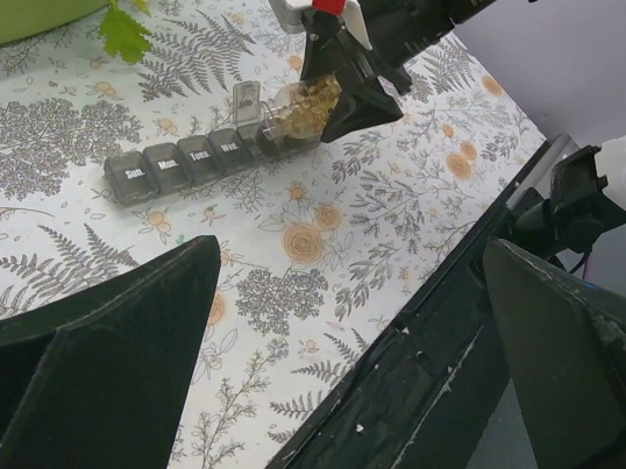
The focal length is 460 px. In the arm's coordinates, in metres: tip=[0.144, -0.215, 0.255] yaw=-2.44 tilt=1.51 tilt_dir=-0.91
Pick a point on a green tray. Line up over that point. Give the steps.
Green tray: pixel (33, 6)
Going straight down, the gripper lands at: (183, 387)
Gap right in the picture ~ -0.177 m
Gap up in the picture ~ 0.235 m
Picture right, in the arm's axes = (cos(yaw), sin(yaw)) = (cos(-2.44), sin(-2.44)) = (-0.764, -0.645)
Picture up, in the arm's axes = (-sin(yaw), cos(yaw)) = (0.645, -0.764)
Move = gap right * picture right + gap up * picture up = -0.177 * (-0.764, -0.645) + 0.235 * (0.645, -0.764) = (0.287, -0.065) m
New position = tip + move = (0.144, -0.215) + (0.287, -0.065) = (0.431, -0.280) m
Distance to move = sqrt(0.287**2 + (-0.065)**2) = 0.294 m
Lined up before the move (within 0.02 m)? 0.294 >= 0.02, so no
